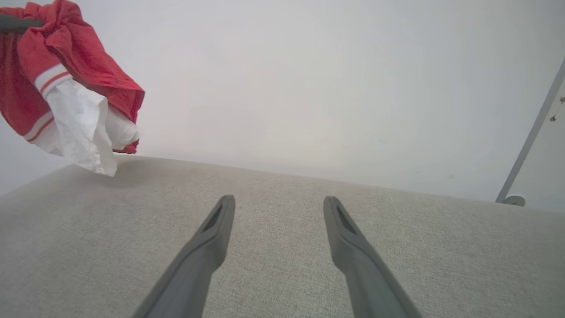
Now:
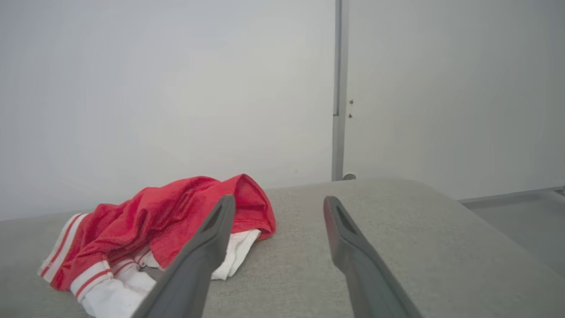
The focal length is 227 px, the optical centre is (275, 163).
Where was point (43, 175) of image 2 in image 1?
[183, 123]
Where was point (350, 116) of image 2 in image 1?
[553, 118]
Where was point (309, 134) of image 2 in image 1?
[487, 134]
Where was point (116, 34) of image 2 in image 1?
out of view
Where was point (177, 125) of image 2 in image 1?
[318, 94]
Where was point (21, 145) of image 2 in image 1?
[172, 92]
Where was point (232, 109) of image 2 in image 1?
[390, 84]
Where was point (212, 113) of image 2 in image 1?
[363, 86]
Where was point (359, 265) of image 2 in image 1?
on the gripper
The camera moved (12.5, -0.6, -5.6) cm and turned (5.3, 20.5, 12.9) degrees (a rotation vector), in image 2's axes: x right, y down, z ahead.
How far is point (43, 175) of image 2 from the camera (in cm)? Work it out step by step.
In image 1: (183, 123)
Lens distortion: too large to triangulate
Depth ≈ 56.5 cm
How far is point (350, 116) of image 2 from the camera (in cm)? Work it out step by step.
In image 1: (553, 118)
Lens distortion: too large to triangulate
Depth ≈ 64.4 cm
